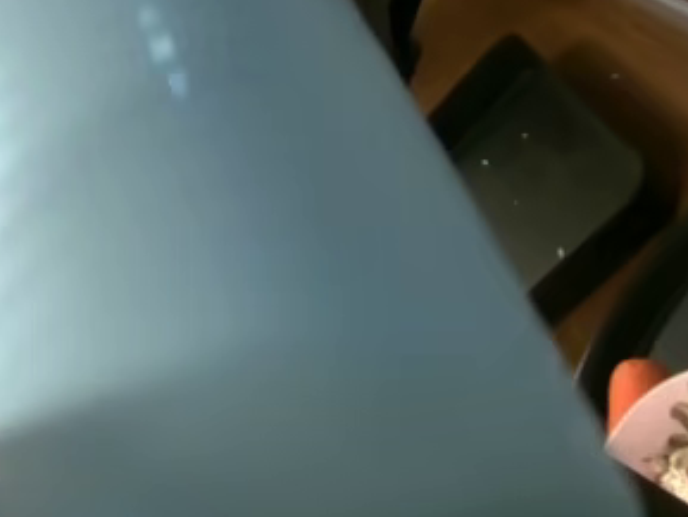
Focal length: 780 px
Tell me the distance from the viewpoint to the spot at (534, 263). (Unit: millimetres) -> 590 mm
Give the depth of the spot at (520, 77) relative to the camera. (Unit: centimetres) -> 70.7 cm
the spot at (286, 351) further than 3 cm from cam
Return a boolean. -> true
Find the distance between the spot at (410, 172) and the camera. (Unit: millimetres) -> 79 mm
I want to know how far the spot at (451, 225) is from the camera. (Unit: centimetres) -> 7.7 cm
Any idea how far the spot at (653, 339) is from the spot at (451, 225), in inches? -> 17.2 in
